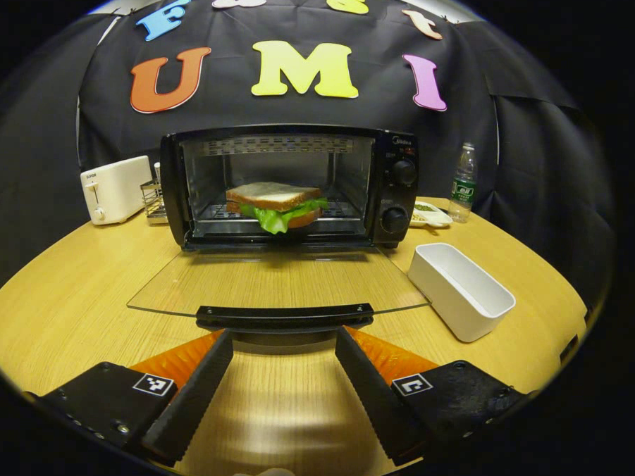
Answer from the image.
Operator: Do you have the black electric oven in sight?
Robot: yes
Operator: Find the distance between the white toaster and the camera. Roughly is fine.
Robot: 314 mm
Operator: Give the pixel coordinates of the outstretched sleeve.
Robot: not in view
